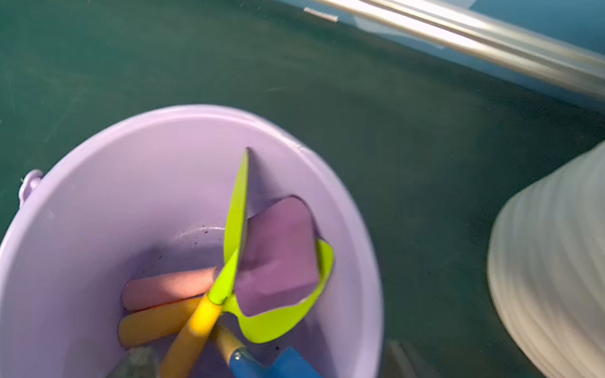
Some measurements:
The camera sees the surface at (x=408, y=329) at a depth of 15.6 in.
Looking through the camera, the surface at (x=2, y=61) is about 16.5 in away.
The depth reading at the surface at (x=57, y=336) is 9.6 in.
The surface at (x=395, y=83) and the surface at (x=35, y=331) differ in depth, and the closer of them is the surface at (x=35, y=331).
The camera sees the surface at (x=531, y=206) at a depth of 14.5 in.
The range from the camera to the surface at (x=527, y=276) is 13.8 in.
